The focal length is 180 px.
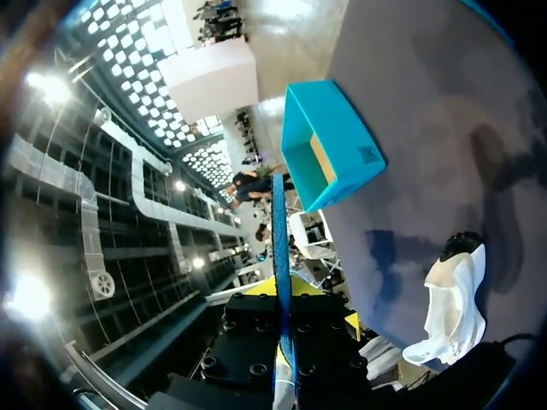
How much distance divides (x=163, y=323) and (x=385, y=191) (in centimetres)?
617.9

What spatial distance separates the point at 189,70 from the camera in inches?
122.58

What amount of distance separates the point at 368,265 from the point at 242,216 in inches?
272.38

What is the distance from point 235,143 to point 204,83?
327.5 cm

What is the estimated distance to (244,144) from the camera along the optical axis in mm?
6891

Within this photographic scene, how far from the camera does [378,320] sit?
597 millimetres

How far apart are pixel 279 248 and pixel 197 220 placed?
7456 millimetres

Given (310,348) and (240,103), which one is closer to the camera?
(310,348)

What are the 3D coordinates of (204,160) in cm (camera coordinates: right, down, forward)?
(-345.6, -213.8, 696.0)

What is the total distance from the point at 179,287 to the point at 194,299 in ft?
2.465

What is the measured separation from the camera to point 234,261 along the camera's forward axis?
7357mm

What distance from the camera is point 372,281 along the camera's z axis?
1.953 ft

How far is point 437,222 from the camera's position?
0.257m

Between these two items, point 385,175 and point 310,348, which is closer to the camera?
point 310,348

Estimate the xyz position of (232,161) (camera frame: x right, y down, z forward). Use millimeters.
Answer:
(-2218, -2036, 7193)

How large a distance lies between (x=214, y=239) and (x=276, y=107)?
18.988ft

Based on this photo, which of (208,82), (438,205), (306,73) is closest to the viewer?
(438,205)

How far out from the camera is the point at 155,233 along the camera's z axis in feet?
15.944

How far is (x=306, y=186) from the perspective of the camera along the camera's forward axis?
0.717 meters

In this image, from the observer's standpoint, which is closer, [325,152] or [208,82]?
[325,152]

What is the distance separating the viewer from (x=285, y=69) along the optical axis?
237.5 centimetres

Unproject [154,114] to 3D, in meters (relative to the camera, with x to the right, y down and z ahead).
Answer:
(-4.716, -3.456, 4.495)

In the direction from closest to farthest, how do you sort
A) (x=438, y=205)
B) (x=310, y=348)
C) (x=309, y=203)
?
(x=310, y=348) → (x=438, y=205) → (x=309, y=203)
